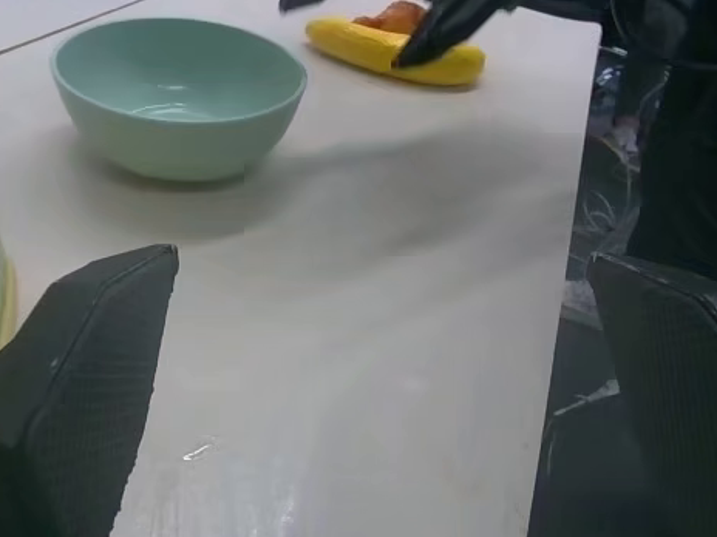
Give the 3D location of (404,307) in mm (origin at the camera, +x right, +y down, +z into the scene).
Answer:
(20, 17, 269)

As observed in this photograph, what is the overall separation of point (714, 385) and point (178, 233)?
9.57 inches

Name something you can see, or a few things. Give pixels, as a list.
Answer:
- banana (394, 48)

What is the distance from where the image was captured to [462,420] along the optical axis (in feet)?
0.75

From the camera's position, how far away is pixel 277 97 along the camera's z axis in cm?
34.6

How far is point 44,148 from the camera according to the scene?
0.31 meters

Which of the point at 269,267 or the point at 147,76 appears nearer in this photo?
the point at 269,267

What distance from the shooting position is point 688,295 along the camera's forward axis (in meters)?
0.08

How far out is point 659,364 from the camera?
8.1 centimetres

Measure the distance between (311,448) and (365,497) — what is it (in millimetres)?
24

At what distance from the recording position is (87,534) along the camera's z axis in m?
0.07

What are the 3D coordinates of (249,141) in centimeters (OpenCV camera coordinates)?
(-5.3, -6.2, 29.3)

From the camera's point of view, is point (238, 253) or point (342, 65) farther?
point (342, 65)

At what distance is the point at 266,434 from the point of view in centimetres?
20.9

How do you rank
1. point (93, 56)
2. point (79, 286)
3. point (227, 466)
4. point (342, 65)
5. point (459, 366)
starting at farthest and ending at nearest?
point (342, 65) > point (93, 56) > point (459, 366) > point (227, 466) > point (79, 286)

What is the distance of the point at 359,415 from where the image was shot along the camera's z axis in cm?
22.1

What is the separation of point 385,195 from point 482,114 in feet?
0.49

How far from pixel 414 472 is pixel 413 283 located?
96 mm
